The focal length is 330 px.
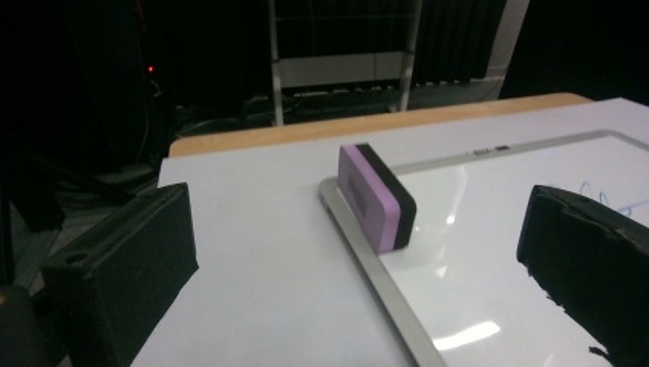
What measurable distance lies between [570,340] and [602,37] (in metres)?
1.256

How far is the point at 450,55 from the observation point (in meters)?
2.419

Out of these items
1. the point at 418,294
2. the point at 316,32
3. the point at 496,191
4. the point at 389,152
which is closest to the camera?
the point at 418,294

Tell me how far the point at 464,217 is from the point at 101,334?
310mm

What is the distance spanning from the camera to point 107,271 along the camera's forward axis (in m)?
0.059

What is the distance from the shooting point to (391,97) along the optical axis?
2408 mm

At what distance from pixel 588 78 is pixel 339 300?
1315 mm

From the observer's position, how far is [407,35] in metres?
1.807

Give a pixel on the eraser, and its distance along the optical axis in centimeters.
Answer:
(375, 198), 26.3 centimeters

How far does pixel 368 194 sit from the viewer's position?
27.5 centimetres

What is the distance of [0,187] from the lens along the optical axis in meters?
0.981

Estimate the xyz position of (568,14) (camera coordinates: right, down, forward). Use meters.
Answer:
(0.859, -0.597, 1.160)

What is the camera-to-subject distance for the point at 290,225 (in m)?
0.318

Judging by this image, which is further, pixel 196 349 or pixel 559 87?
pixel 559 87

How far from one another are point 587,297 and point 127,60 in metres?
1.391

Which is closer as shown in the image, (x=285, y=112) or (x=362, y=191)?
(x=362, y=191)

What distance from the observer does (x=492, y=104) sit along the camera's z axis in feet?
2.083

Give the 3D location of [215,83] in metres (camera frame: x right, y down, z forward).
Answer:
(-0.605, -0.557, 1.831)
